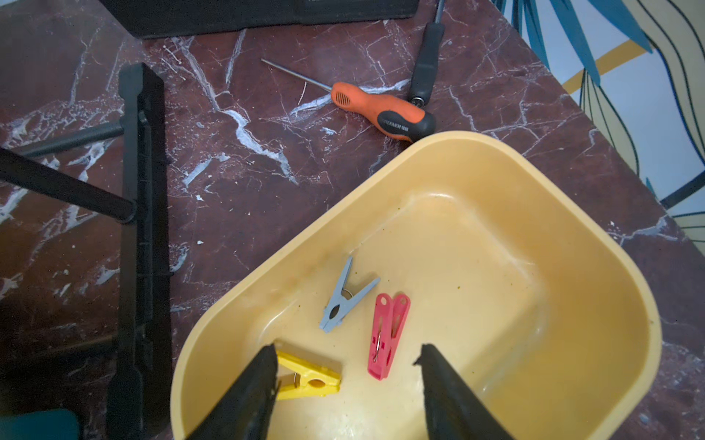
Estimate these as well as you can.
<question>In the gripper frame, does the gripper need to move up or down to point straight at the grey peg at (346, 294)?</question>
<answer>To aim directly at the grey peg at (346, 294), the end effector must shift, in its own frame, down.</answer>
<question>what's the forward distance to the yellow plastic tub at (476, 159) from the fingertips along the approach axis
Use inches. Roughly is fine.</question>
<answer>Approx. 4 inches.</answer>
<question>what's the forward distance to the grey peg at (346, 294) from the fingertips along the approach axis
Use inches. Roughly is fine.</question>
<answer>Approx. 3 inches.</answer>
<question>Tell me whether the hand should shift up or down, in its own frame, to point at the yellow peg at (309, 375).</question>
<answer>For pointing at the yellow peg at (309, 375), the required vertical shift in the tool frame is down.</answer>
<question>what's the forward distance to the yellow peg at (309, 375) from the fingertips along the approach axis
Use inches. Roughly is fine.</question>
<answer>Approx. 2 inches.</answer>
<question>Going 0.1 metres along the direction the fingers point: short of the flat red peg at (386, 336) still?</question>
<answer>no</answer>
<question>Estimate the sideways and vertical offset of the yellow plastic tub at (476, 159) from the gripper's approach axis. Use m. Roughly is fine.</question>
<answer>Go 0.09 metres to the right and 0.04 metres up.</answer>
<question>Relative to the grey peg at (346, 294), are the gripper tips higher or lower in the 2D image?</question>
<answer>In the 2D image, the gripper tips appear lower than the grey peg at (346, 294).</answer>
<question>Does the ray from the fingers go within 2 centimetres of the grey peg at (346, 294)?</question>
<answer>no</answer>
